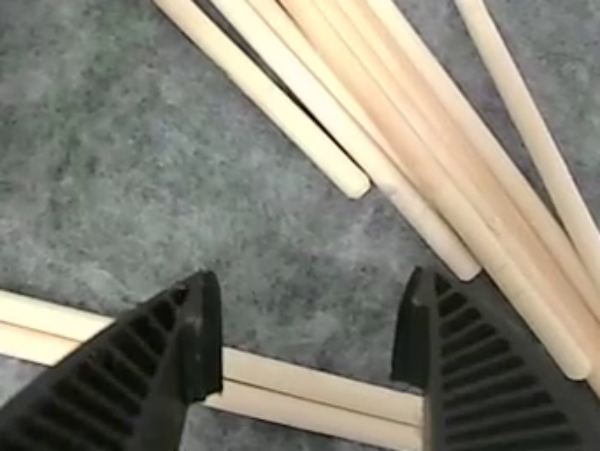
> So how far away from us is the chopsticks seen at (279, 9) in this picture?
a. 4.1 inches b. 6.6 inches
b
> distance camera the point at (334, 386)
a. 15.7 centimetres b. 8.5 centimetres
a
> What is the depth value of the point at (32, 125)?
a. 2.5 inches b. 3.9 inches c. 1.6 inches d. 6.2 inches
d
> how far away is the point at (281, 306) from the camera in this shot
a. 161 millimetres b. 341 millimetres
a
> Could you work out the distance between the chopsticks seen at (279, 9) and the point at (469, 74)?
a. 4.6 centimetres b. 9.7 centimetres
a
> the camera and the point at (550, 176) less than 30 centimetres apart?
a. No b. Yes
b
